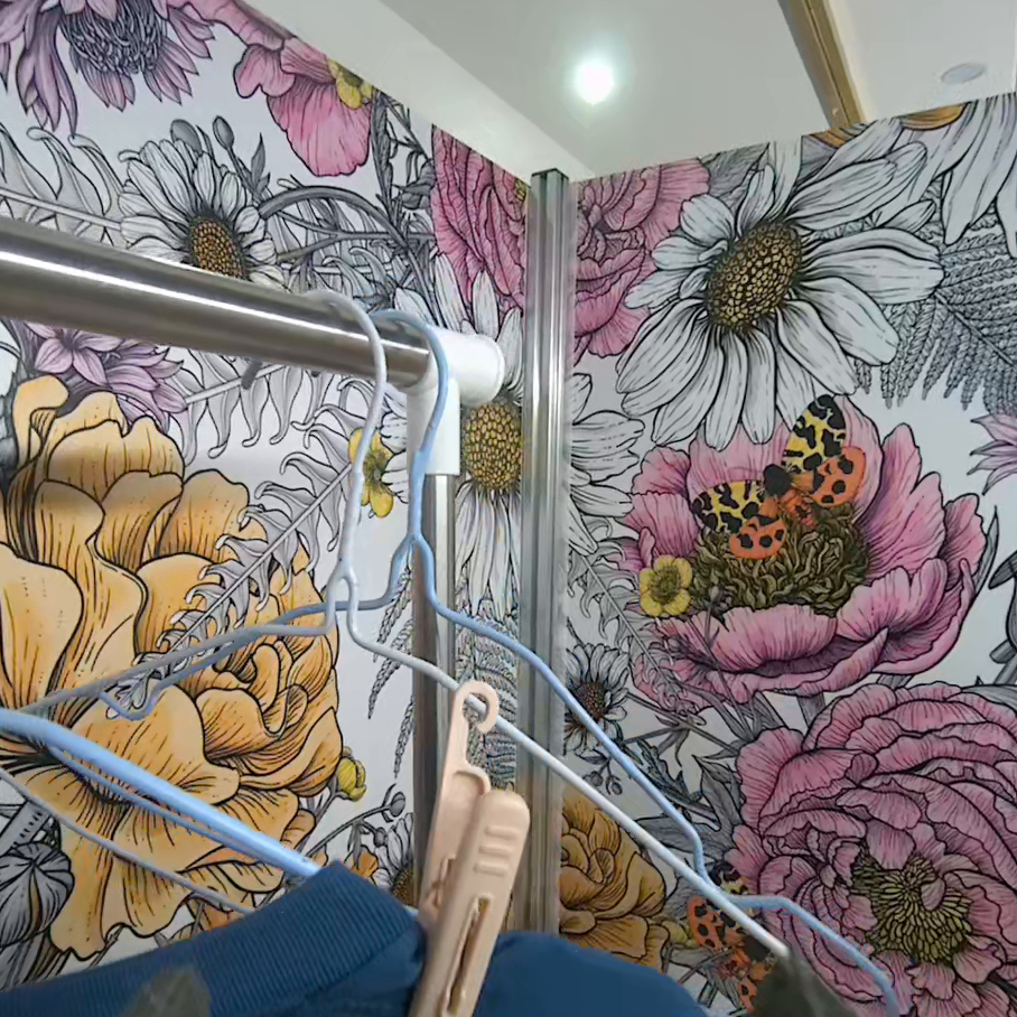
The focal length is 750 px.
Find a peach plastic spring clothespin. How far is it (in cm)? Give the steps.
Location: (481, 823)
Opposite edges: (425, 865), (513, 881)
Span in the image = √((513 − 425)² + (881 − 865)²) = 89 px
Physical span ≈ 2.1 cm
Distance from the camera = focal length × physical span / span in the image = 750 × 2.1 / 89 = 17.7 cm
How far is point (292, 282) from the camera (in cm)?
54.0
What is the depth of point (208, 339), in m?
0.231
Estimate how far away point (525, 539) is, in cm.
82.0
